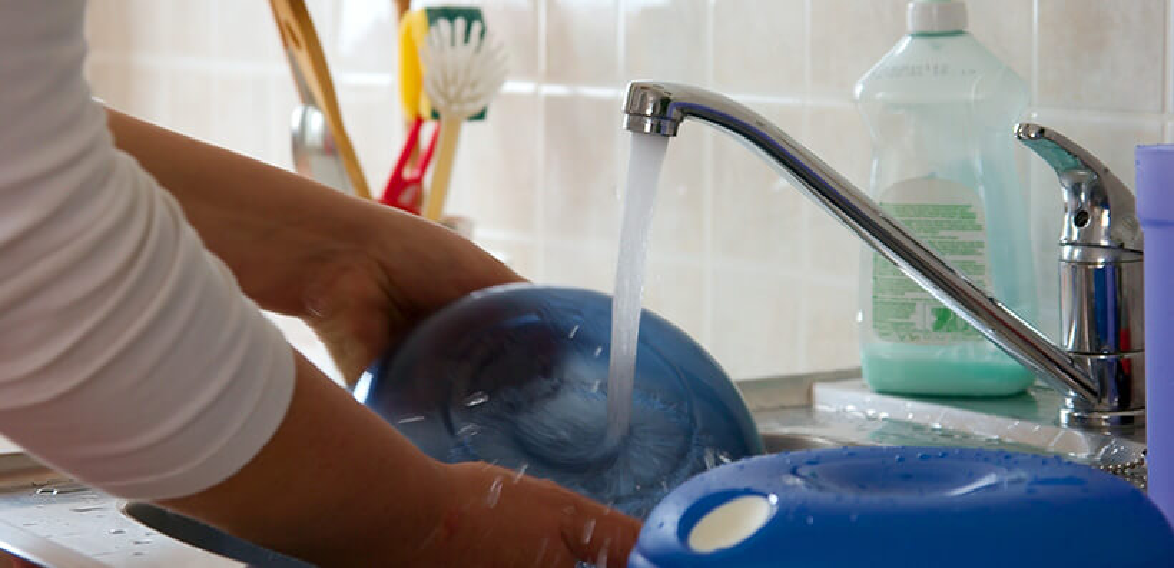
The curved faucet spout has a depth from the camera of 1.23 meters.
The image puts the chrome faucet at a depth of 1.28 meters.
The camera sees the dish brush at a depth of 1.80 meters.
